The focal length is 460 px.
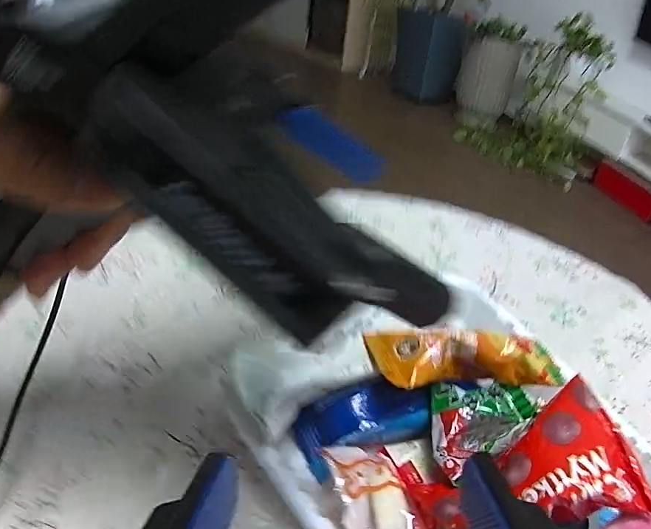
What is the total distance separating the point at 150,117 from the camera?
0.084 metres

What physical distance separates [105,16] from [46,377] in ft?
0.811

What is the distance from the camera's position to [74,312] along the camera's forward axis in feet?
0.987

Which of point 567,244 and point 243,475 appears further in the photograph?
point 567,244

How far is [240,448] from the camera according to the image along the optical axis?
0.230m

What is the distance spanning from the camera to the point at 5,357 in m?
0.260

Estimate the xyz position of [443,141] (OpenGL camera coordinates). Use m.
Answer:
(0.511, 0.560, -1.931)

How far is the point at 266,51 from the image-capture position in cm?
313.6

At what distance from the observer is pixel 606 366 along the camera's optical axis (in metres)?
0.304

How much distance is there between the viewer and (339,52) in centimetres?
289.5

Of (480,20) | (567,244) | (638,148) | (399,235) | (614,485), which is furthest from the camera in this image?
(480,20)

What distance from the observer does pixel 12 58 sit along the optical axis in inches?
3.43

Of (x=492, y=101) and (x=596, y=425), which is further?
(x=492, y=101)

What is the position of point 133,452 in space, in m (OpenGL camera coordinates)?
(-0.107, -0.099, -0.219)

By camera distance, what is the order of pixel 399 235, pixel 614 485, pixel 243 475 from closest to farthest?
1. pixel 614 485
2. pixel 243 475
3. pixel 399 235

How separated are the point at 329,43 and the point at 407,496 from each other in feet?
10.541

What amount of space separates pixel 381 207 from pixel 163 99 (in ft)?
1.226

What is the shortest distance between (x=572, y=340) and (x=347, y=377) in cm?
20.6

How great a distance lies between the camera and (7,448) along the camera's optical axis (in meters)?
0.206

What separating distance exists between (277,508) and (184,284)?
0.618 feet

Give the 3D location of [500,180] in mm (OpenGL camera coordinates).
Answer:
(673, 347, -1675)

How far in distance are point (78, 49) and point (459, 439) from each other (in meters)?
0.216

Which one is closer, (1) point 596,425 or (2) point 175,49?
(2) point 175,49
